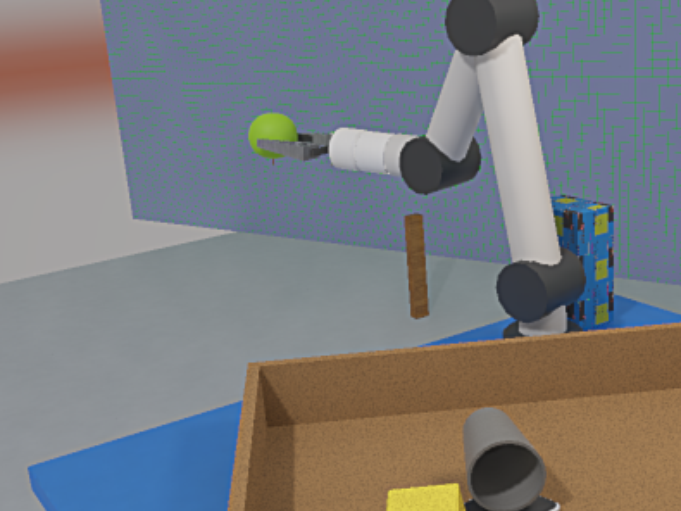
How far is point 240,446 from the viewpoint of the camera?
900 millimetres

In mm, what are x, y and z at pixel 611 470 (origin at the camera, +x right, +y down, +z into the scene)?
(255, 202, 945)

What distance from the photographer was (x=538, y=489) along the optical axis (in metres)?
0.869

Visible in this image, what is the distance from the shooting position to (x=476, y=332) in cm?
133.2

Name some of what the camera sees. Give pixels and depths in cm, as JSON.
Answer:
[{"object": "cup", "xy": [504, 466], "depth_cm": 93.0}]

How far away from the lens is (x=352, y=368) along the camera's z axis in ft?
3.559

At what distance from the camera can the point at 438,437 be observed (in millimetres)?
1041

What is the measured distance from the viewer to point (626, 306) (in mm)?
1377

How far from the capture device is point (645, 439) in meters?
0.998

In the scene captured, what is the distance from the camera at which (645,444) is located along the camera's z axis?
988 millimetres
